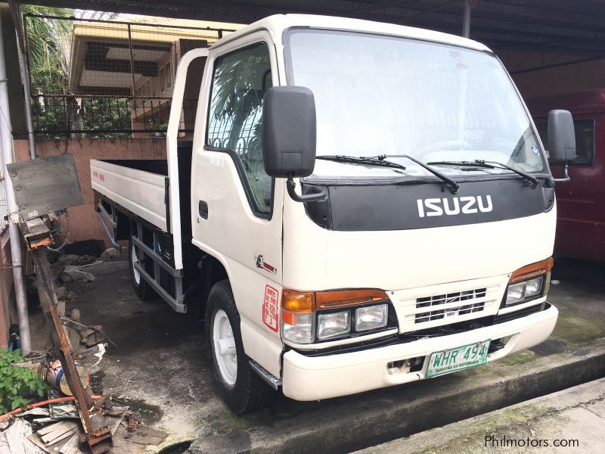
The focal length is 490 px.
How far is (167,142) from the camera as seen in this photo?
11.4 feet

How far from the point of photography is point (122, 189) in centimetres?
513

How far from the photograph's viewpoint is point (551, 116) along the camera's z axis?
10.4ft

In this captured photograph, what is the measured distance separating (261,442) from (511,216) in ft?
6.25

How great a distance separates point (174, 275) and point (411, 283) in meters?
1.85

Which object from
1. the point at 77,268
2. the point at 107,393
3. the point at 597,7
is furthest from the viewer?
the point at 597,7

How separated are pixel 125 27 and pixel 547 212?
935 centimetres

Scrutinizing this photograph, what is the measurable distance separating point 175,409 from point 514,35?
9.60 m

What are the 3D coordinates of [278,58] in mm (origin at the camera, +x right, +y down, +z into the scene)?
(-124, -874, 2547)

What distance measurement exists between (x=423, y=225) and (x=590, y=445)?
5.94 feet

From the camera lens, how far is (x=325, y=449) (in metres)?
2.95

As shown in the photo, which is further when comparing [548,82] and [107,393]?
[548,82]

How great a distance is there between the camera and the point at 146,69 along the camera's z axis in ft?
37.0

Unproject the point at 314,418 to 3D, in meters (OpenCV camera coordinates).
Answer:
(0.07, 1.19, 3.04)

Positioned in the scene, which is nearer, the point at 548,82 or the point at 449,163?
the point at 449,163

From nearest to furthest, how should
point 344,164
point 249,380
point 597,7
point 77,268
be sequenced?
point 344,164
point 249,380
point 77,268
point 597,7

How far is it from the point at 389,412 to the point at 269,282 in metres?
1.28

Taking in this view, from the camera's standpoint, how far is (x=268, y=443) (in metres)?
2.78

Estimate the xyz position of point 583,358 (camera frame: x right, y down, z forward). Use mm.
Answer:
(2248, 1050, 3924)

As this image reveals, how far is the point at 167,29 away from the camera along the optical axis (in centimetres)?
1052

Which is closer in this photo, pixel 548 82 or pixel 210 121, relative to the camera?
pixel 210 121

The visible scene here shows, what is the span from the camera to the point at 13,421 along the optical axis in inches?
109

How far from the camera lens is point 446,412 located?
131 inches
